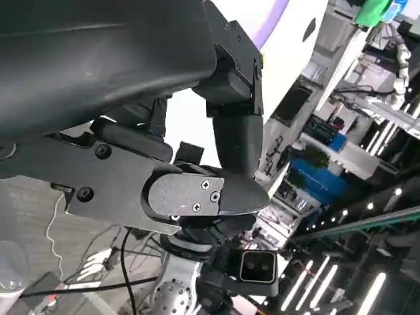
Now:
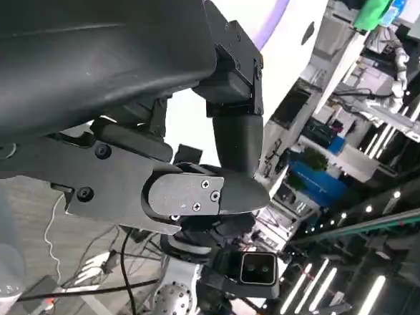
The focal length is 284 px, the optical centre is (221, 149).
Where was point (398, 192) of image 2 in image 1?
[399, 190]
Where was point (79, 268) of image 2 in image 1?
[81, 264]
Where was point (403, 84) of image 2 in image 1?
[405, 80]
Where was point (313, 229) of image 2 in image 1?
[314, 226]
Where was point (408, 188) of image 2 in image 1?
[409, 185]
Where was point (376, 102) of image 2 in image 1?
[378, 99]
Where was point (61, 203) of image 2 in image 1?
[61, 202]
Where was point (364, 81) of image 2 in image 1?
[366, 78]
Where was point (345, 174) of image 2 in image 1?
[347, 171]
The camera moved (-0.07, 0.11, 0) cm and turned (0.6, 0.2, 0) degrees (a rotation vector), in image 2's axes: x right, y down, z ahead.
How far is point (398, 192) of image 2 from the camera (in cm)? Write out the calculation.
Match in image 1: (399, 190)
Lens distortion: small
Corrected for the turn = (399, 190) rotated by (-0.6, -0.2, 0) degrees = (398, 193)
Shift in y = 193 - 192 = 1 px, too small to triangulate
Estimated depth: about 429.7 cm
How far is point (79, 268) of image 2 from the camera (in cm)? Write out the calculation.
Match in image 1: (81, 264)
Lens distortion: small
Corrected for the turn = (81, 264) rotated by (-0.6, -0.2, 0) degrees = (79, 268)
Shift in x = 79 - 79 = 0 px, too small to triangulate
Estimated depth: about 183.1 cm
